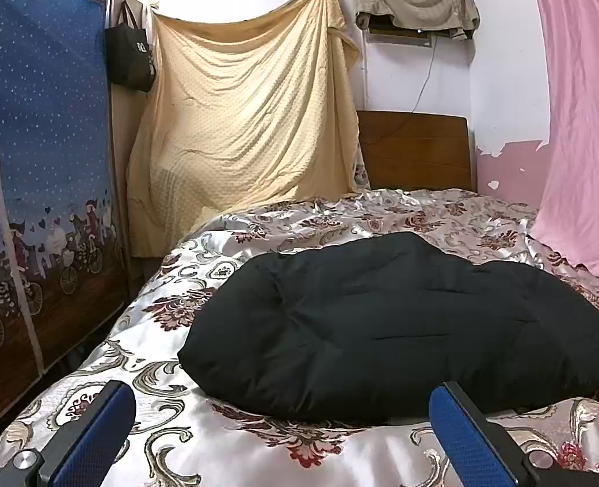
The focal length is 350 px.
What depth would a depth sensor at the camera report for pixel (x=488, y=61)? Roughly 169.7 cm.
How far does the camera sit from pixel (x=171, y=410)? Roughly 24.8 cm.
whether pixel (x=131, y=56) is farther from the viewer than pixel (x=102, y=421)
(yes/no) Yes
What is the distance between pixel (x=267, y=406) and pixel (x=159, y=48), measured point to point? Just about 193.4 cm.
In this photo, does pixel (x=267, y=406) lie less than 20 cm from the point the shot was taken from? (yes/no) No
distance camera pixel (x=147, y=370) The camera is 32.3 cm from pixel (x=147, y=370).
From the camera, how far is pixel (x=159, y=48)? 159.7 cm.
